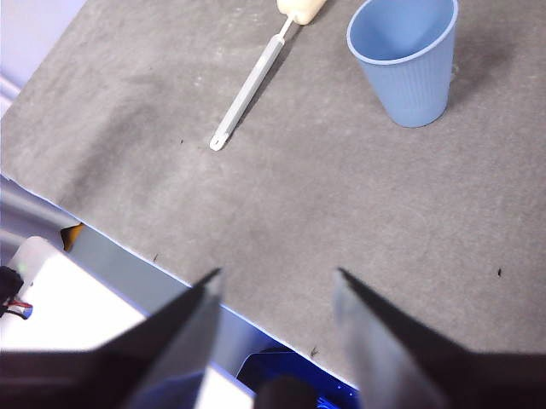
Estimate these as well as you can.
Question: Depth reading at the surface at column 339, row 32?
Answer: 47.1 centimetres.

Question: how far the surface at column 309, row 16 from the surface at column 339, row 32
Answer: 4.7 centimetres.

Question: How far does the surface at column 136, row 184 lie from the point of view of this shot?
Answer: 51.7 centimetres.

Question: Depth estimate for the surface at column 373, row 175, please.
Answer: 37.7 centimetres.

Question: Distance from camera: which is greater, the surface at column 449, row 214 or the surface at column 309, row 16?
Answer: The surface at column 309, row 16.

